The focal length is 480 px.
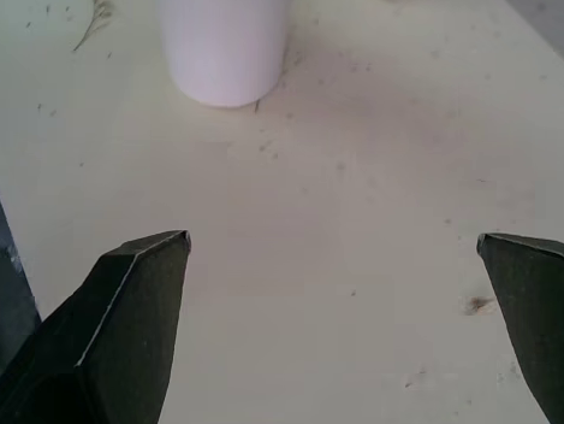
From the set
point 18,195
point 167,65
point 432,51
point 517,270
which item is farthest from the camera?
point 432,51

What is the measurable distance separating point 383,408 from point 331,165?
5.76 inches

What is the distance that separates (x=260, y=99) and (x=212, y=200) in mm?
82

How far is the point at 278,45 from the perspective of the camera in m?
0.284

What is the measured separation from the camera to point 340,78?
337mm

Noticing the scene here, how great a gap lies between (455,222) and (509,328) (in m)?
0.217

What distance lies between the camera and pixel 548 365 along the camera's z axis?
3.09 inches

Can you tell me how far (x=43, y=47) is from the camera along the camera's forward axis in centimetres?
31.5

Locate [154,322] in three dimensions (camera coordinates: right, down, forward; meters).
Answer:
(-0.022, 0.019, 0.082)

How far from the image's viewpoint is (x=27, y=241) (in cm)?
26.1

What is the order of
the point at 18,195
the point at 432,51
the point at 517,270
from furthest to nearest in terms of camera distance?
the point at 432,51 > the point at 18,195 > the point at 517,270

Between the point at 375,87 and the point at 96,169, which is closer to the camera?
the point at 96,169

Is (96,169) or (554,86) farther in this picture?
(554,86)

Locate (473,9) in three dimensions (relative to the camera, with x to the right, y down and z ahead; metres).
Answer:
(0.162, -0.172, 0.390)

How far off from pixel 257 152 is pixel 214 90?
4.7cm

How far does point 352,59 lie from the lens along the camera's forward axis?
0.347 metres

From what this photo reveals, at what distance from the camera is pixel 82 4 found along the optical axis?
1.098 ft

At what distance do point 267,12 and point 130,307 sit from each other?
21.9cm

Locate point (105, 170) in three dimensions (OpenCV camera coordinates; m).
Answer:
(-0.105, -0.025, 0.284)

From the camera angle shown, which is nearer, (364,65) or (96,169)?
(96,169)

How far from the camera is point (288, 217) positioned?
0.286 meters

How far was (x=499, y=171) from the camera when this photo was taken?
321 mm

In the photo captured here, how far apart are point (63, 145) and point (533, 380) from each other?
0.912 ft
